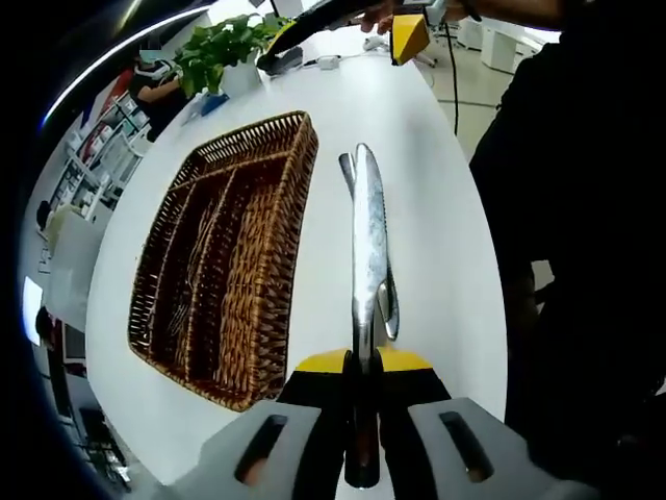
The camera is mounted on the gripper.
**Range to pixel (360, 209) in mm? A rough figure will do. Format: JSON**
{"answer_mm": 144}

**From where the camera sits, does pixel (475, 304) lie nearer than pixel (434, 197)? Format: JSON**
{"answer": true}

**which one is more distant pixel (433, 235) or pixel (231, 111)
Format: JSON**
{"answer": "pixel (231, 111)"}

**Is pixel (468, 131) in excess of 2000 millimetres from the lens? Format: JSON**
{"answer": false}

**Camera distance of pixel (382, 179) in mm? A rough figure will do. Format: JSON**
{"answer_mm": 240}

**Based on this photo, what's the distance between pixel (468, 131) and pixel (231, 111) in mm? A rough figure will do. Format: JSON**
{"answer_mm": 1456}

